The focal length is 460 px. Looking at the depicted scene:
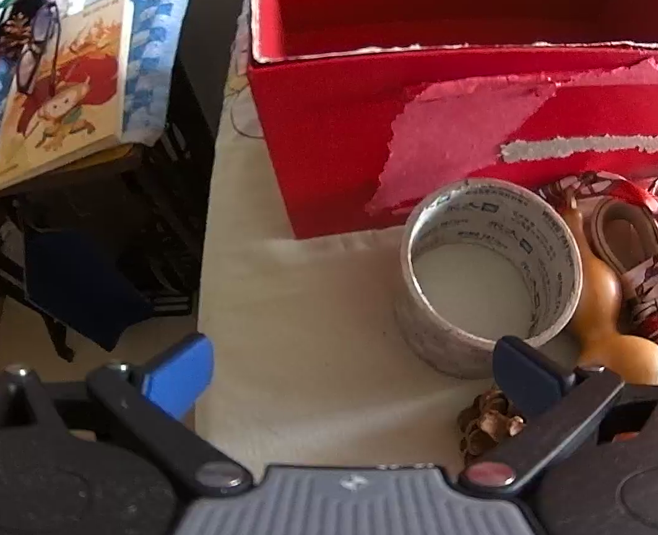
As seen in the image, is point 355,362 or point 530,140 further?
point 355,362

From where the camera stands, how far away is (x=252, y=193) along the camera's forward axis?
0.913 ft

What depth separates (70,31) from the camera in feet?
1.22

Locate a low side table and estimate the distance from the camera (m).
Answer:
(53, 176), 0.328 m

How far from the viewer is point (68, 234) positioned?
722mm

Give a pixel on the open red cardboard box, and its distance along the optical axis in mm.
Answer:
(468, 108), 169 mm

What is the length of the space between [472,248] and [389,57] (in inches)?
5.30

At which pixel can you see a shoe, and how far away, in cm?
[635, 238], 21.0 cm

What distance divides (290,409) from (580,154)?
199 millimetres

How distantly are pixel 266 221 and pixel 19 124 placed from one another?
0.27 m

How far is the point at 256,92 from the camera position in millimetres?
154

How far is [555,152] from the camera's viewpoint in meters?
0.20

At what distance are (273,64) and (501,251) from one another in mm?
161

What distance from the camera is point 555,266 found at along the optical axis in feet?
0.65

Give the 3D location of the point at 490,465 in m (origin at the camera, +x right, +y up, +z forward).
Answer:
(0.024, -0.031, 0.064)

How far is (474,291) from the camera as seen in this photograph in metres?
0.24

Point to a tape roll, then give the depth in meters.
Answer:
(443, 330), 0.180 meters

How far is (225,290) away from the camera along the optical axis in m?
0.25

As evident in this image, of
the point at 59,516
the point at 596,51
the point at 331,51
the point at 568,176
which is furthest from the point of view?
the point at 331,51

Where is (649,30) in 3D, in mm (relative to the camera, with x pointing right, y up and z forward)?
(246, 177, 254)

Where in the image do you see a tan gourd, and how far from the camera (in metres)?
(601, 306), 0.194 metres

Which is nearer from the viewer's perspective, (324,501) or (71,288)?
(324,501)
